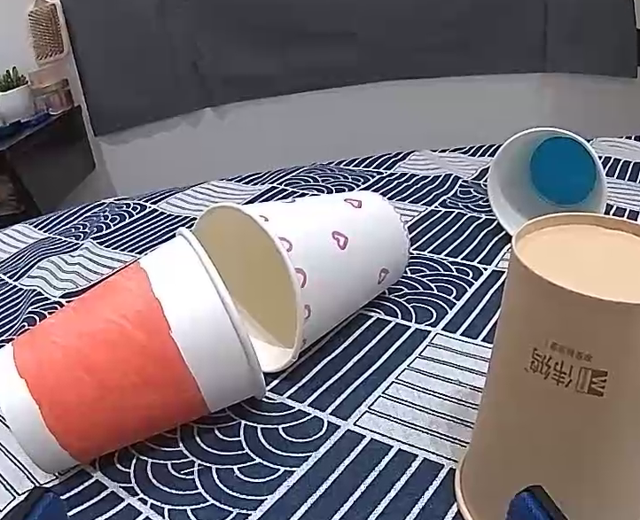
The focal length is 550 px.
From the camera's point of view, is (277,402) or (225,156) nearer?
(277,402)

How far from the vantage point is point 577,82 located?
1.04 meters

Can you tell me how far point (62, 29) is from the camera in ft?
2.98

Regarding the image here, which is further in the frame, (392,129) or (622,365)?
(392,129)

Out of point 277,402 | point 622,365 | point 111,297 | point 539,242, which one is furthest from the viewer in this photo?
point 277,402

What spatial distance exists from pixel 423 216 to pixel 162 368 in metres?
0.25

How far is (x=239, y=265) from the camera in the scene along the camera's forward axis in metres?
0.23

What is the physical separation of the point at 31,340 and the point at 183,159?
909mm

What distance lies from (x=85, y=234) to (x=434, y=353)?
1.120ft

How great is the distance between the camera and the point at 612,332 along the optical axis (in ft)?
0.35

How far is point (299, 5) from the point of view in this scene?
0.94 meters

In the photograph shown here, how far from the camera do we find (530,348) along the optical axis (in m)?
0.12

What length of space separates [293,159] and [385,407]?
35.12 inches

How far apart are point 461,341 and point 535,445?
119 mm

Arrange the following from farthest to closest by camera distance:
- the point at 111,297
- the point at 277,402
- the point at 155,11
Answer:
1. the point at 155,11
2. the point at 277,402
3. the point at 111,297

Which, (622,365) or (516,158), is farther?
(516,158)

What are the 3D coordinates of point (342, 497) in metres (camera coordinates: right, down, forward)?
(0.008, 0.078, 0.168)

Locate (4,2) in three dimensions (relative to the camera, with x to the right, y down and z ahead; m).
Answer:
(-0.598, -0.535, 0.860)

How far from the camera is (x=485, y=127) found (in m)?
1.06

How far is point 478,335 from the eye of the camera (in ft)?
0.80

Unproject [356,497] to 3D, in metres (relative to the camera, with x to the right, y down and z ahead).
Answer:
(0.013, 0.078, 0.168)

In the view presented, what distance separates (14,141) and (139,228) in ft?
1.51

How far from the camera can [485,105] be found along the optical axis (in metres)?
1.04
